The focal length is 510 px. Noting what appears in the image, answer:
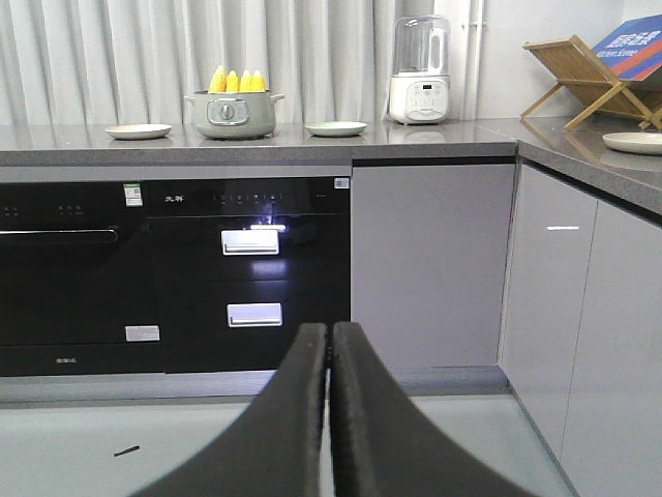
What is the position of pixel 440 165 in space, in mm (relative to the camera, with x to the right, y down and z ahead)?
(303, -193, 1438)

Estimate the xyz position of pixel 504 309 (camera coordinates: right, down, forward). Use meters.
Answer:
(0.527, 0.229, 1.580)

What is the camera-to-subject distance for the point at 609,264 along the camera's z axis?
0.99 m

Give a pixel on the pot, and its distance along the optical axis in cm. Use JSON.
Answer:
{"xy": [235, 117], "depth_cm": 147.8}

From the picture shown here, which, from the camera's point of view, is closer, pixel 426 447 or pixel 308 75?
pixel 426 447

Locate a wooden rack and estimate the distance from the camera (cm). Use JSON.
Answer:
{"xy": [591, 72], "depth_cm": 156.8}

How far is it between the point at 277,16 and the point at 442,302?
1.19 meters

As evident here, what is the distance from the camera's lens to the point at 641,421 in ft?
2.96

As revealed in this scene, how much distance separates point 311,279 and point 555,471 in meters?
0.82

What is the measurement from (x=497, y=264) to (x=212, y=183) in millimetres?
866

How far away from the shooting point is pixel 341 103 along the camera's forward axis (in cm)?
200.7

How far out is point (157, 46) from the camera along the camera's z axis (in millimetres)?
1906

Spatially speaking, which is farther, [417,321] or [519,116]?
[519,116]

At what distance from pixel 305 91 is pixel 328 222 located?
2.370 feet

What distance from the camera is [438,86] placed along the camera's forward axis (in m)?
1.78

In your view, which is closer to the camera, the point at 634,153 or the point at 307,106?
the point at 634,153

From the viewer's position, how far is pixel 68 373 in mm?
1639

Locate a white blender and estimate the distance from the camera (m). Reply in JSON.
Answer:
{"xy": [418, 72], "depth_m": 1.796}

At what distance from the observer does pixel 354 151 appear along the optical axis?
1415 millimetres

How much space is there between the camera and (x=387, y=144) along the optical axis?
1426 millimetres
